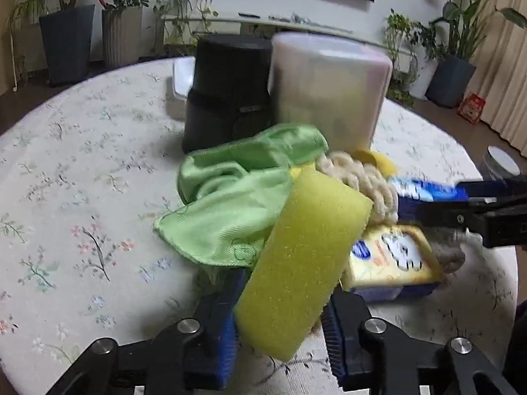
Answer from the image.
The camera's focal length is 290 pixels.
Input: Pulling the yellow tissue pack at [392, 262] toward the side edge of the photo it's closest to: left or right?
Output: right
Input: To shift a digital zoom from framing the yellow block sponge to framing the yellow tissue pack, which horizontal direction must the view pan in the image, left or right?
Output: right
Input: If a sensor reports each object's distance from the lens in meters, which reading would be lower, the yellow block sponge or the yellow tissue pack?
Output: the yellow block sponge
